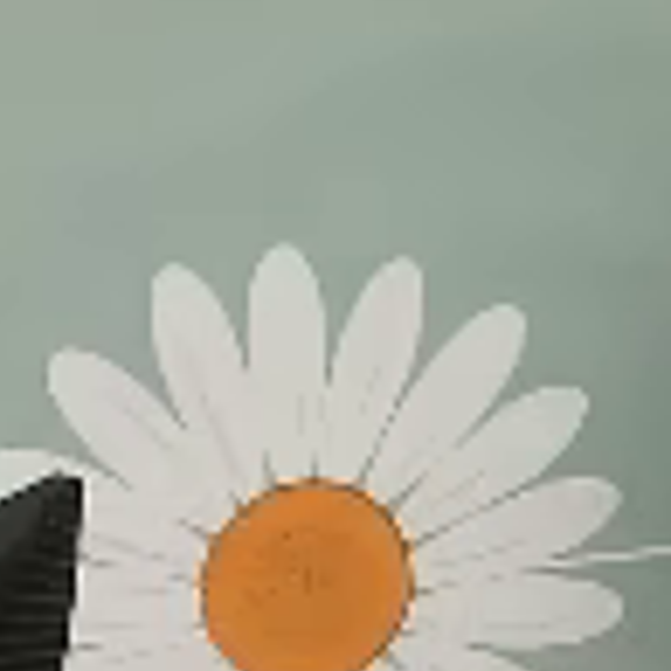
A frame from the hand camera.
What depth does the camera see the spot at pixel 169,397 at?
Approximately 28.9 centimeters.
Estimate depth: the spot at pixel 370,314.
It's about 29.6 centimeters away.
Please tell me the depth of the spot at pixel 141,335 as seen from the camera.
Somewhere near 28.7 centimeters.
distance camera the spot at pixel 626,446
The depth is 31.0 centimeters.
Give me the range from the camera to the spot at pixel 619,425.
30.9 centimeters from the camera.
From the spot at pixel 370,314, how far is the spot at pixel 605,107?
They're about 5.8 centimeters apart.
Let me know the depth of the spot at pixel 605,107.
Approximately 30.3 centimeters.
